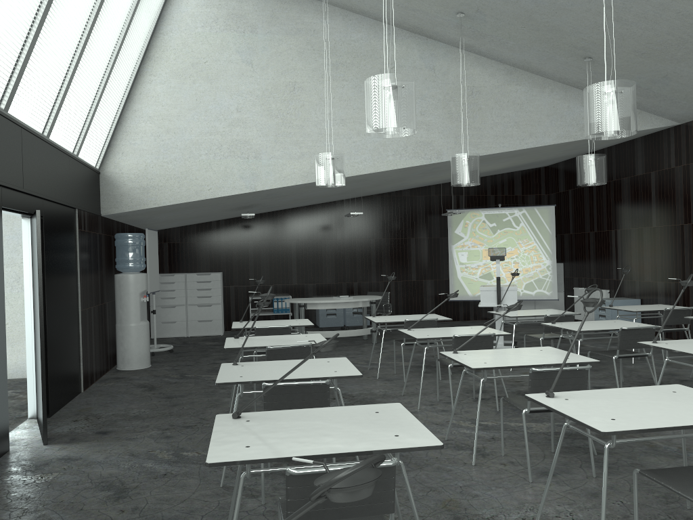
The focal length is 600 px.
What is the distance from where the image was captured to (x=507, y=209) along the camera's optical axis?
1153cm

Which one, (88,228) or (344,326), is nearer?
(88,228)

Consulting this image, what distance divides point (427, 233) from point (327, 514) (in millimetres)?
10583

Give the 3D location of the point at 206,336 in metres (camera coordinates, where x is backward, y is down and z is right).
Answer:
(-11.09, 1.41, -2.58)

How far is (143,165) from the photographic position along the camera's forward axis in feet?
25.0

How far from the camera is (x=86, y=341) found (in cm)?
666

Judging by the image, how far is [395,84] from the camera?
4.03 metres

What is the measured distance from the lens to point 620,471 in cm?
379

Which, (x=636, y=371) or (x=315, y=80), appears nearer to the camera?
(x=636, y=371)

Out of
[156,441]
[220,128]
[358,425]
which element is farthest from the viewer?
[220,128]

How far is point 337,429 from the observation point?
2.57 m

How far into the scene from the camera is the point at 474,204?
12.6 meters

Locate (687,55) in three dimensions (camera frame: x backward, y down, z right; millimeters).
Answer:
(-7030, -2390, 3991)

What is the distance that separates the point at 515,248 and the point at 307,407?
881cm

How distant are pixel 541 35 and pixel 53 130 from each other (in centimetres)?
572

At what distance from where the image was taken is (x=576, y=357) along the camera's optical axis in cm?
418

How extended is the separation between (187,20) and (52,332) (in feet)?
14.6

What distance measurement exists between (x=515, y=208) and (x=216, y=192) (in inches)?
243

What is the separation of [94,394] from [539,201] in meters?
9.78

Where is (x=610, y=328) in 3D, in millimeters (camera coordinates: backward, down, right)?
(-5671, 649, 2497)

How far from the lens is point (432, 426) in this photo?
16.0 feet

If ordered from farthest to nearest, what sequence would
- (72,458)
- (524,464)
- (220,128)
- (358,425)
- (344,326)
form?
(344,326) → (220,128) → (72,458) → (524,464) → (358,425)

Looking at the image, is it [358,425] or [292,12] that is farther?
[292,12]
